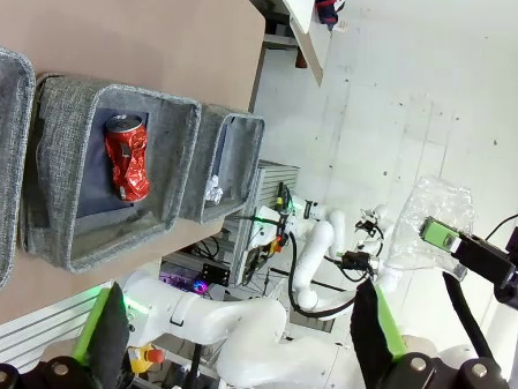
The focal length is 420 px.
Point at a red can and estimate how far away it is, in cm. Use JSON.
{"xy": [126, 137], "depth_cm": 55.4}
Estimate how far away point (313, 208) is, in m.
2.66
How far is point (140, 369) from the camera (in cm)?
104.8
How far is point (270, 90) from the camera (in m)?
3.72
